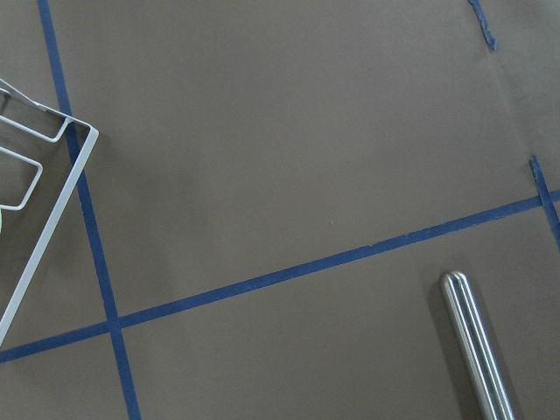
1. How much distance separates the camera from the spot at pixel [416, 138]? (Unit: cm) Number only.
37.6
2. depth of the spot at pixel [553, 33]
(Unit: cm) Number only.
39.0
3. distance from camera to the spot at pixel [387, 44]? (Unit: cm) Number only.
38.8
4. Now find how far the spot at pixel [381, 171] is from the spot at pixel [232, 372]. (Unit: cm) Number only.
22.1
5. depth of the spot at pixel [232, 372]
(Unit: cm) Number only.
34.9
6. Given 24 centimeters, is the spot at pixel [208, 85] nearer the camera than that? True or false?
false
